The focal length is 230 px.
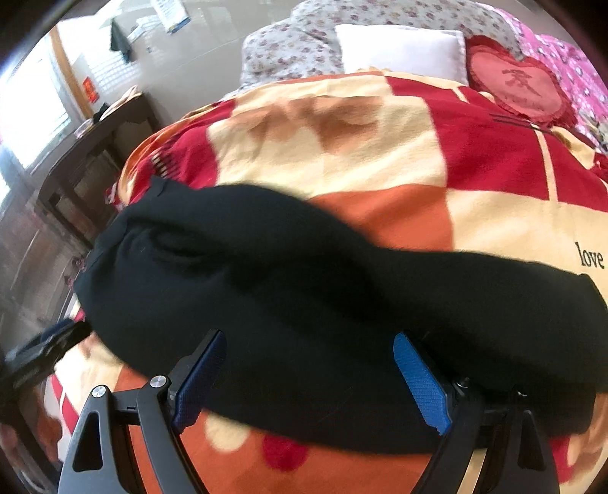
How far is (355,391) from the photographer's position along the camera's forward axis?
0.333ft

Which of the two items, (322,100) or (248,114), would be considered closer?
(322,100)

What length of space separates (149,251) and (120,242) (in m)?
0.080

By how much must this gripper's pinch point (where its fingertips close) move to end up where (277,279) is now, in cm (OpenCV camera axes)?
(-1.8, -2.9, 1.5)

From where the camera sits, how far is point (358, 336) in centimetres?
11.7

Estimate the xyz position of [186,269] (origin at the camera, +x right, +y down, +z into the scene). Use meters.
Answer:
(-0.093, 0.002, 0.169)

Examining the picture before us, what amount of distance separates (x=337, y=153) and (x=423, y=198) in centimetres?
8.0

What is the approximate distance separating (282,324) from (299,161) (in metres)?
0.142

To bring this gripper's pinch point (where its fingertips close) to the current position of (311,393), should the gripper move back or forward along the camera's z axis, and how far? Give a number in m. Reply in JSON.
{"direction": "back", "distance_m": 0.024}

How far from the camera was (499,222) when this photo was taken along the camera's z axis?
0.121 metres

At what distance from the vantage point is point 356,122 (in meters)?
0.168

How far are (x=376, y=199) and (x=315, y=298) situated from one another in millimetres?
84

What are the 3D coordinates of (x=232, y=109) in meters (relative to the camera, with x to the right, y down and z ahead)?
(-0.107, -0.234, 0.278)

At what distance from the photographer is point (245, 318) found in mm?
136

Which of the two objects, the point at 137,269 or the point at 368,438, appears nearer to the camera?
the point at 368,438

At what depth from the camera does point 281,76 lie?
57.6 cm

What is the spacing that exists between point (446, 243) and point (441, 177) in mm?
54

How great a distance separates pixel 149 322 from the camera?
0.149 metres

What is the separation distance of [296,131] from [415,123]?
105 millimetres

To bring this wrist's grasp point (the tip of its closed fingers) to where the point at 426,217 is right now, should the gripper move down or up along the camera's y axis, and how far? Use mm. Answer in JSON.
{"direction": "up", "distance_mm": 70}

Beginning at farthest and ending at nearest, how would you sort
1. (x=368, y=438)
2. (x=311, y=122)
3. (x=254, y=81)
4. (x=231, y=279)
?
(x=254, y=81)
(x=311, y=122)
(x=231, y=279)
(x=368, y=438)

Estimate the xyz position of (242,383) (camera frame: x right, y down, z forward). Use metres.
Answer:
(-0.034, 0.064, 0.114)

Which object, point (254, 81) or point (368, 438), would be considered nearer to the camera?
point (368, 438)

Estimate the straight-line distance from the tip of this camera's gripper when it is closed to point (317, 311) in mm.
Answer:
13

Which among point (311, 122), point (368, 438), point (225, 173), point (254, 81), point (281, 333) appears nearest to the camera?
point (368, 438)

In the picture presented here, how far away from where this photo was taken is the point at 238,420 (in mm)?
106

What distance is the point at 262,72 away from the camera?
1.917ft
